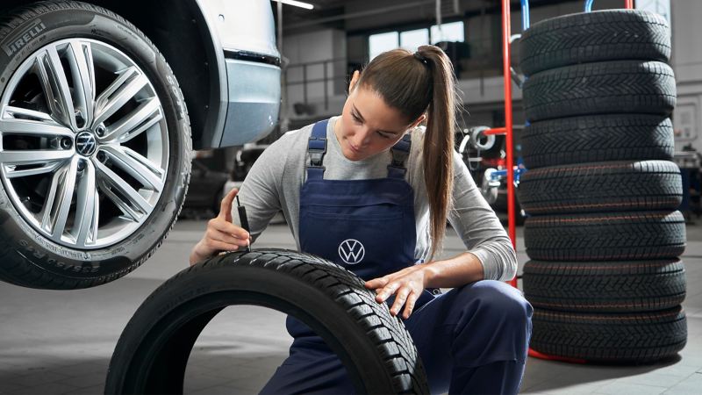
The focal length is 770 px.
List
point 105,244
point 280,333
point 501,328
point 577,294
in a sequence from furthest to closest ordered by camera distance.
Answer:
point 280,333 → point 577,294 → point 105,244 → point 501,328

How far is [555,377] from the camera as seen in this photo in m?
2.52

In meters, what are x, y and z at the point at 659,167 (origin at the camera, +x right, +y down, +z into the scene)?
(1.07, -0.11, 2.67)

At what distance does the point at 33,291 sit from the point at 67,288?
10.0ft

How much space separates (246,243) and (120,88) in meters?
0.83

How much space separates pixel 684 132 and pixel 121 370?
12.0 meters

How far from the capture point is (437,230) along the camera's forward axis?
59.7 inches

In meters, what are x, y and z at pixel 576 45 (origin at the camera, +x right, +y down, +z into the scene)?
(0.78, -0.53, 2.66)

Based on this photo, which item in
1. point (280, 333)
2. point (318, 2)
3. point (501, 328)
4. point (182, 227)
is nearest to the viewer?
point (501, 328)

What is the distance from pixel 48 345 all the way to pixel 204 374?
2.78ft

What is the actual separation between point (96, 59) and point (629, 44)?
1.74 meters

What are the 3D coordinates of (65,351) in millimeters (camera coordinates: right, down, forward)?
(-1088, 587, 2928)

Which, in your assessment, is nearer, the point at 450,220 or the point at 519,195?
the point at 450,220

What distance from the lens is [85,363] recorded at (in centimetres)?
271

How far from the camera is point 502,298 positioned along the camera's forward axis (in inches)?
55.4

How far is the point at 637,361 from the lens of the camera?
2.69 m

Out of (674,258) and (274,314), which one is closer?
(674,258)

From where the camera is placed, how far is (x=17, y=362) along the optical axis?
274 cm

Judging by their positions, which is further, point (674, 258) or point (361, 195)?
point (674, 258)

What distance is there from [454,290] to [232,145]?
3.24 ft

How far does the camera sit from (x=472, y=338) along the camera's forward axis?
144 cm

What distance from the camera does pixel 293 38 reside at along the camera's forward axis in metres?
17.2

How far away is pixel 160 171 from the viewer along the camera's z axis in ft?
6.56
